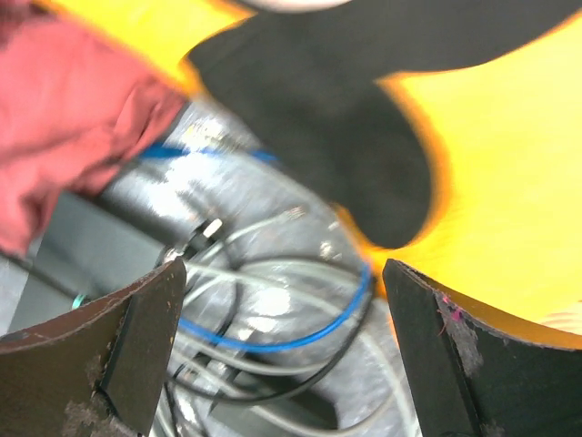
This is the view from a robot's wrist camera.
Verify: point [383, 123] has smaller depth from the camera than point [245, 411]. Yes.
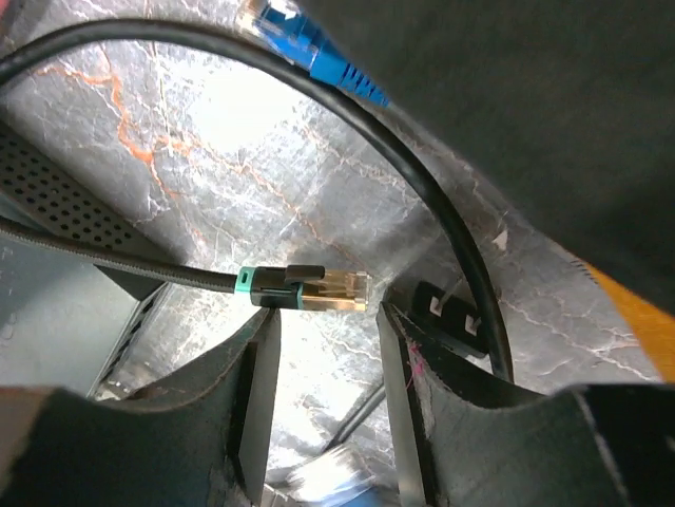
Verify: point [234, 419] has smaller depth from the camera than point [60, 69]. Yes.
